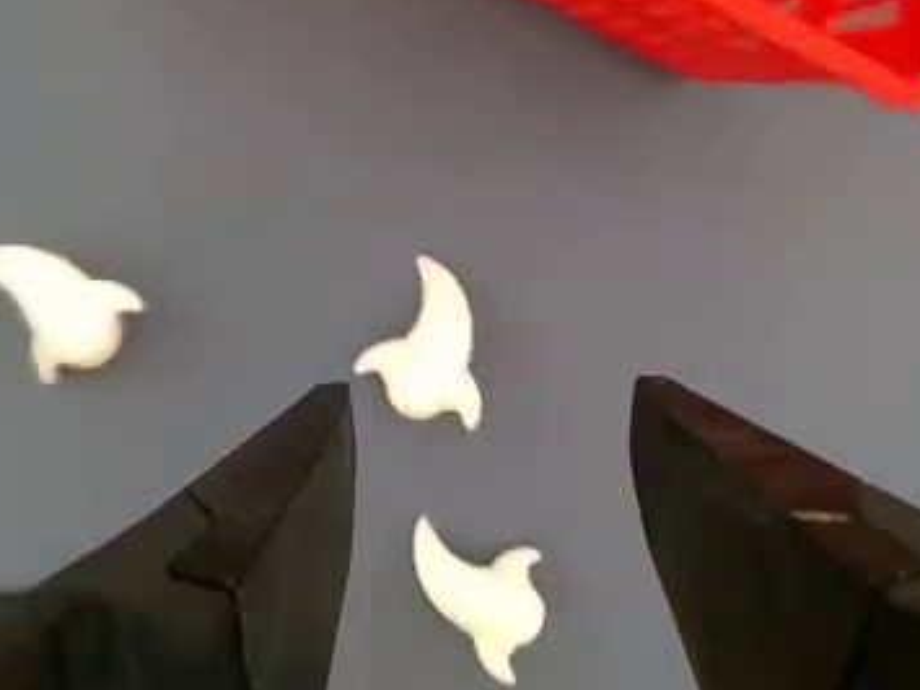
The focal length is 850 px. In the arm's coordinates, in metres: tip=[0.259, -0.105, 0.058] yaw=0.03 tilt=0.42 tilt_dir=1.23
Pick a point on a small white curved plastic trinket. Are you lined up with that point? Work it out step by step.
Small white curved plastic trinket: pixel (431, 390)
Where the gripper would land: (408, 392)
Offset right in the picture ≈ 0.005 m
Offset up in the picture ≈ 0.000 m
Picture right, in the arm's axes = (cos(yaw), sin(yaw)) = (cos(0.03), sin(0.03)) = (1.000, 0.030)
Picture up, in the arm's axes = (-sin(yaw), cos(yaw)) = (-0.030, 1.000)
Move = offset right * picture right + offset up * picture up = 0.005 * (1.000, 0.030) + 0.000 * (-0.030, 1.000) = (0.005, 0.000) m
Goal = tip + move = (0.259, -0.105) + (0.005, 0.000) = (0.264, -0.105) m
Length of the move = sqrt(0.005^2 + 0.000^2) = 0.005 m
Lined up (within 0.02 m)? 0.005 < 0.02, so yes
